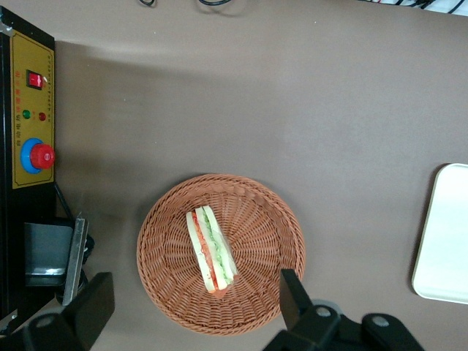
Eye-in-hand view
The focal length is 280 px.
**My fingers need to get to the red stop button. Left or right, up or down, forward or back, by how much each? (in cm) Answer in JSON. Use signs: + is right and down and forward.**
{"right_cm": -30.2, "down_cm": -4.2, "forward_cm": 29.6}

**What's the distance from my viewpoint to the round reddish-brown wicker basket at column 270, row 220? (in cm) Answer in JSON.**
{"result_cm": 52.6}

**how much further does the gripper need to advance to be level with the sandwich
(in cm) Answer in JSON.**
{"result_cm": 27.4}

